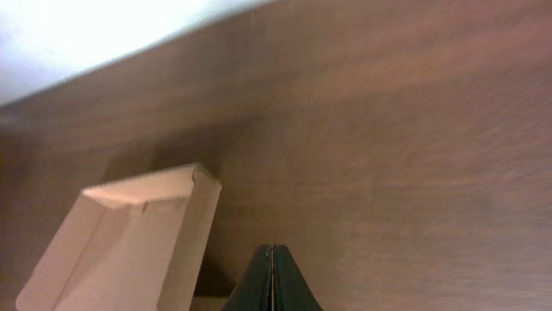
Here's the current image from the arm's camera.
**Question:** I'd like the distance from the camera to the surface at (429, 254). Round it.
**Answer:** 24 centimeters.

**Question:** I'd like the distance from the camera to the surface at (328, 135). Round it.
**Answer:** 30 centimeters.

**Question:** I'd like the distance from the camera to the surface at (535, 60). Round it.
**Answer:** 23 centimeters.

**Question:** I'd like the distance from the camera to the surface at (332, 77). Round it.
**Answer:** 31 centimeters.

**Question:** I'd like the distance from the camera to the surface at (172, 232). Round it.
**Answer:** 29 centimeters.

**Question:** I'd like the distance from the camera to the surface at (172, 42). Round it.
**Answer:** 44 centimeters.

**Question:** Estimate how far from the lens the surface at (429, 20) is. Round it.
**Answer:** 27 centimeters.

